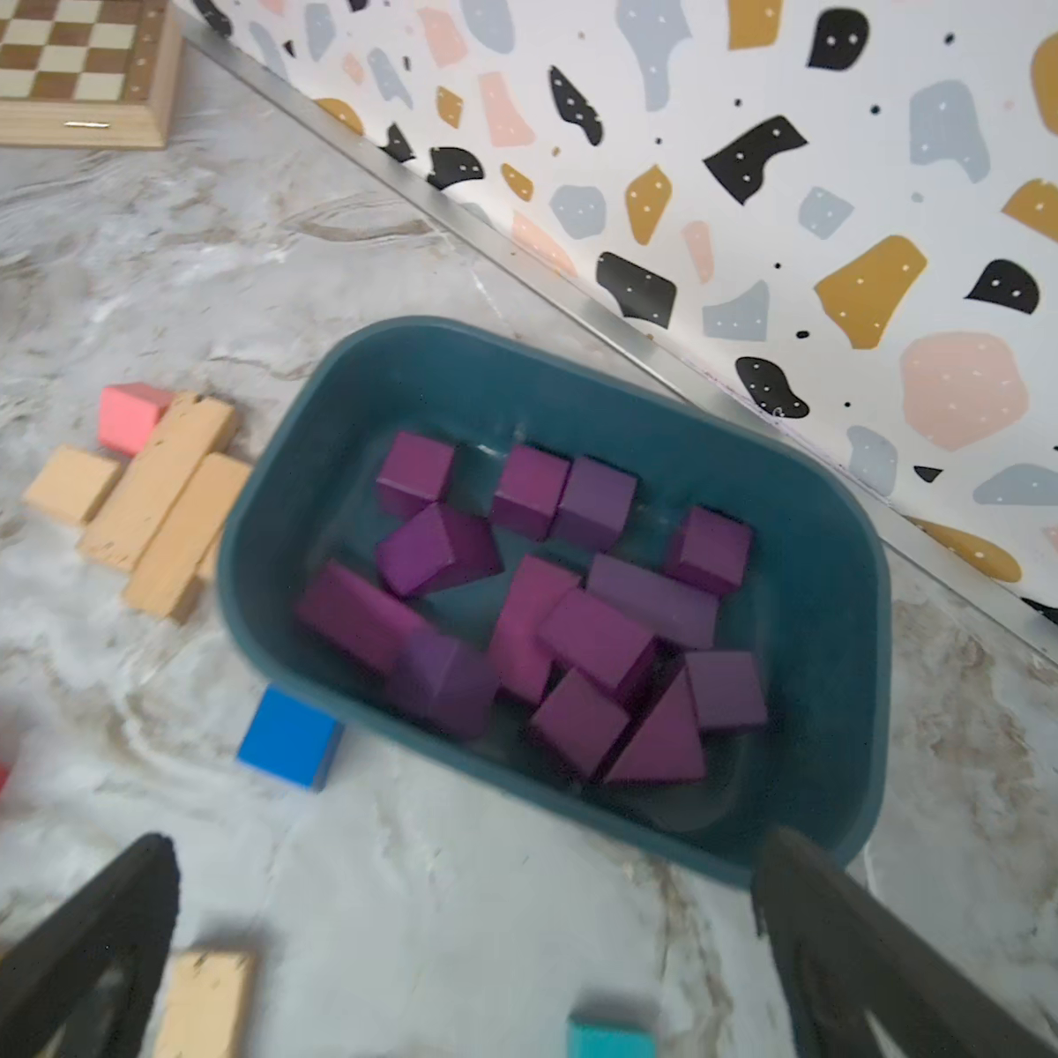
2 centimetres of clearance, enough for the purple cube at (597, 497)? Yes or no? no
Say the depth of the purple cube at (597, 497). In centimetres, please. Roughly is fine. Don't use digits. twenty-seven centimetres
